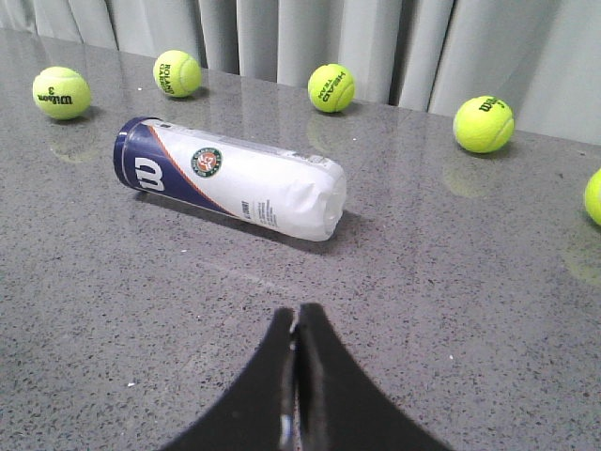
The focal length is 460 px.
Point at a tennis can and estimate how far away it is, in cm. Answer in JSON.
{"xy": [230, 178], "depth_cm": 40.1}
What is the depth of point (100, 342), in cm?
32.2
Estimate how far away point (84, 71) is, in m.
0.800
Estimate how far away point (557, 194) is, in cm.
49.9
